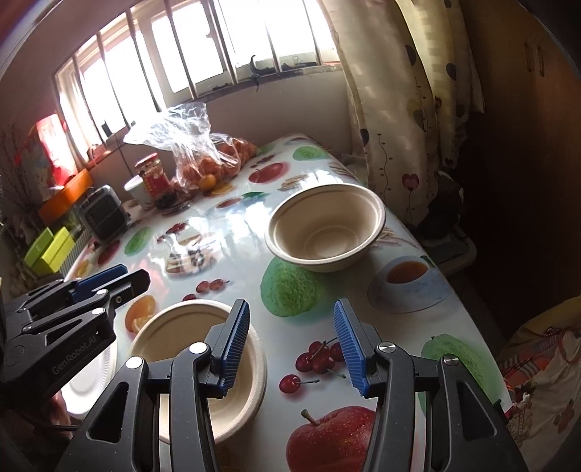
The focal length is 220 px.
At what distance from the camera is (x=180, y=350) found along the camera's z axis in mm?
185

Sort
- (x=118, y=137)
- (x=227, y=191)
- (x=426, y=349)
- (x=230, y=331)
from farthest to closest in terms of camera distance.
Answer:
1. (x=118, y=137)
2. (x=227, y=191)
3. (x=426, y=349)
4. (x=230, y=331)

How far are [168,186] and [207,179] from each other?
113 mm

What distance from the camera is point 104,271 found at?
0.138 meters

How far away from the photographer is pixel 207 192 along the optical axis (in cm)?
48.5

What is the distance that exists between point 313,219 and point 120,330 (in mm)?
323

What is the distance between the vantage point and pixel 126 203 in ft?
2.077

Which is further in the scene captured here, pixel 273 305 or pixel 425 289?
pixel 273 305

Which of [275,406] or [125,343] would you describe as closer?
[275,406]

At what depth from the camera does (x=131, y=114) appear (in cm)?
54.2

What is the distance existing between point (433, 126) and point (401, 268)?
0.425 m

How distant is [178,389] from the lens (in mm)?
53

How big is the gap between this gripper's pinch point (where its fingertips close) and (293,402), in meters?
0.096

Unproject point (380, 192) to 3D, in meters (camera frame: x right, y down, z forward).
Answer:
(0.214, -0.129, 0.493)

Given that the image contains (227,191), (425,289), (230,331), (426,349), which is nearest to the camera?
(230,331)

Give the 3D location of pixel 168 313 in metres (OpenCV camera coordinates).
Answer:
(-0.114, 0.062, 0.181)

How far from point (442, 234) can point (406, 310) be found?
0.554 m

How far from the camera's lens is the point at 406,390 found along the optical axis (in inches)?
2.02

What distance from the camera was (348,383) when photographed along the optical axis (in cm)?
15.4

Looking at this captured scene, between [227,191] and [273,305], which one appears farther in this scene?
[227,191]

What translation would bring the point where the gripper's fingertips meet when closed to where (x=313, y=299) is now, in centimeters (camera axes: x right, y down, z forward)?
(2.3, 1.7, 9.5)

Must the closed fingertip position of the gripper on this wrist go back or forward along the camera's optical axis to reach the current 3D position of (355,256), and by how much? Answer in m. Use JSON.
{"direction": "forward", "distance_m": 0.062}

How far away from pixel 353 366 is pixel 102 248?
647 mm

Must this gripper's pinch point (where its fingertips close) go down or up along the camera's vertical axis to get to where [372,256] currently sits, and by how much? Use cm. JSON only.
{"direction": "up", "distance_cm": 2.7}

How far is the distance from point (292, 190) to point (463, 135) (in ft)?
2.423

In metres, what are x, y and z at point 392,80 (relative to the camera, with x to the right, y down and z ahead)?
(0.217, -0.352, 0.339)

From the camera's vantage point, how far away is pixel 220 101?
0.568 meters
